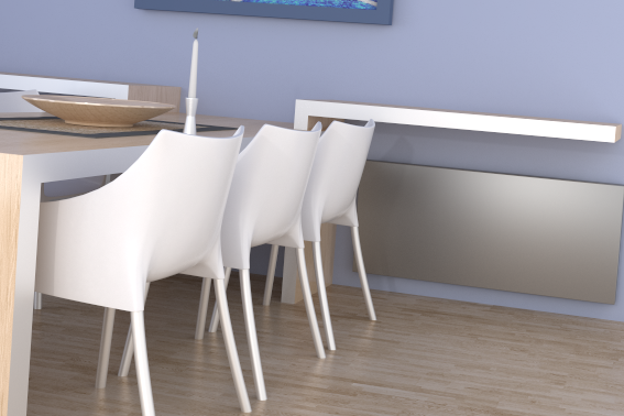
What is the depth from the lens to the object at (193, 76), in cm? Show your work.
Edge pixels: (196, 30), (189, 135)
True span across the line of sight: about 33.7 cm
Apparent span = sqrt((196 - 189)^2 + (135 - 30)^2) = 105 px
Focal length: about 980 px
Distance from the camera = focal length * true span / apparent span = 980 * 33.7 / 105 = 314.5 cm
